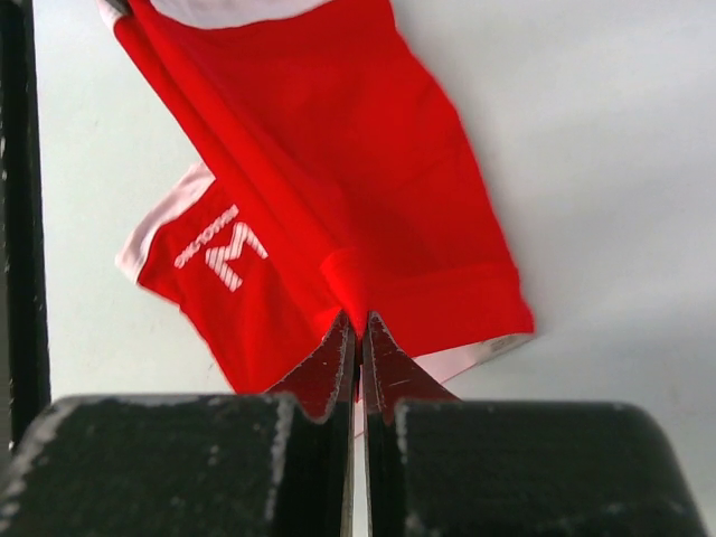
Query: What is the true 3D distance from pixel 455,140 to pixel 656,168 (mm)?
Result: 106 mm.
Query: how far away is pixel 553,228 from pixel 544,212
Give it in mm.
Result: 11 mm.
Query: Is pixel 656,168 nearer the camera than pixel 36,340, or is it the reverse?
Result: Pixel 656,168.
